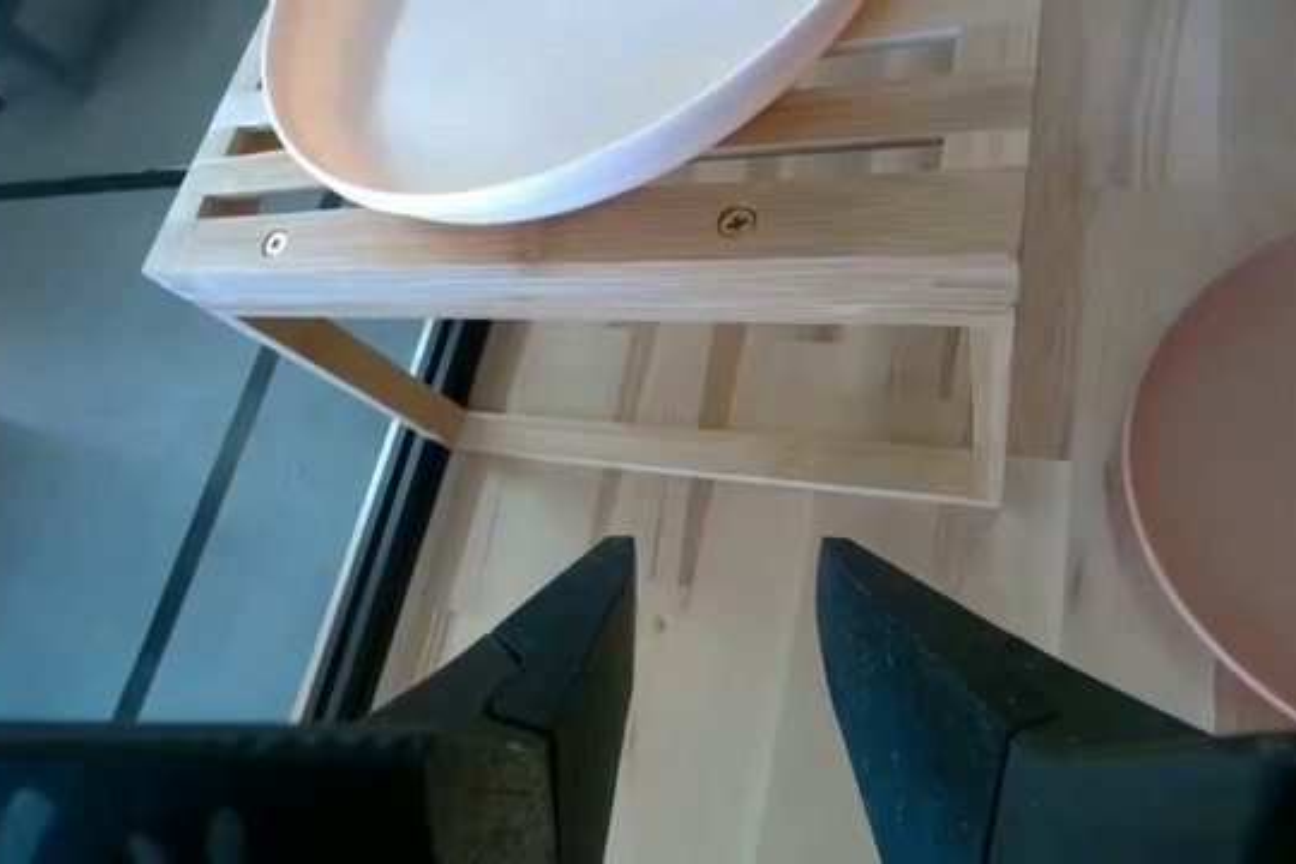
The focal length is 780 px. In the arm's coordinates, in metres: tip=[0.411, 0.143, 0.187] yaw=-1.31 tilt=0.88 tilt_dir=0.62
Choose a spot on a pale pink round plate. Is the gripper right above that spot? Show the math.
Pale pink round plate: at (1275, 433)
Where the gripper would land: (914, 717)
Error right in the picture ≈ 0.131 m
Error up in the picture ≈ 0.085 m
Picture right, in the arm's axes = (cos(yaw), sin(yaw)) = (cos(-1.31), sin(-1.31)) = (0.258, -0.966)
Picture up, in the arm's axes = (-sin(yaw), cos(yaw)) = (0.966, 0.258)
Move = error right * picture right + error up * picture up = 0.131 * (0.258, -0.966) + 0.085 * (0.966, 0.258) = (0.116, -0.105) m
Goal = tip + move = (0.411, 0.143) + (0.116, -0.105) = (0.527, 0.038) m
Length of the move = sqrt(0.116^2 + (-0.105)^2) = 0.156 m
Lined up (within 0.02 m)? 0.156 >= 0.02, so no
